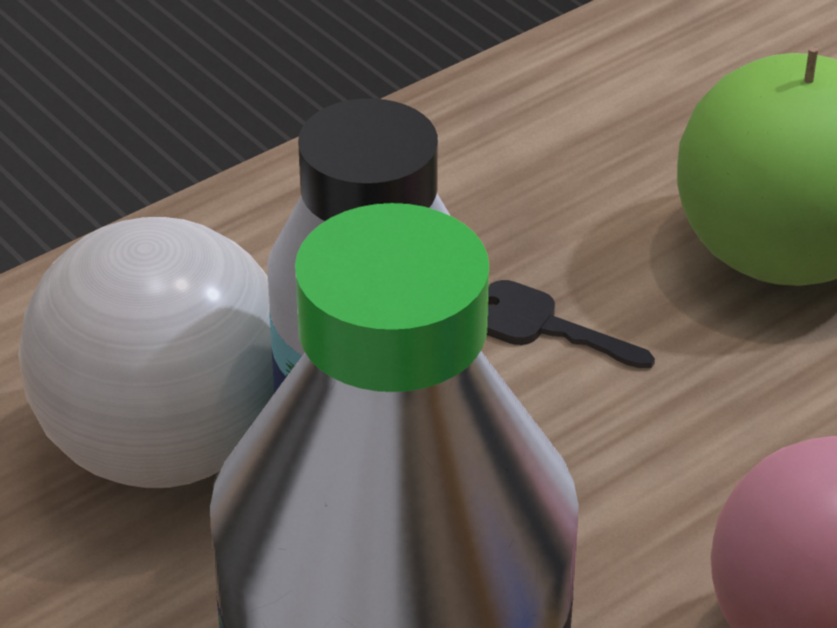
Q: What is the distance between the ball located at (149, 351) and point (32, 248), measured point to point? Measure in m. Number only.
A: 1.564
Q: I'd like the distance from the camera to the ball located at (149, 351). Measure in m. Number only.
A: 0.498
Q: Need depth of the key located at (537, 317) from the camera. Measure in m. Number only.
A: 0.587
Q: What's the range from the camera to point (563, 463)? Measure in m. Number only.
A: 0.374
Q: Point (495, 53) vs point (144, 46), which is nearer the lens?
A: point (495, 53)
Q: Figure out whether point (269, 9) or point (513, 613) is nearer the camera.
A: point (513, 613)
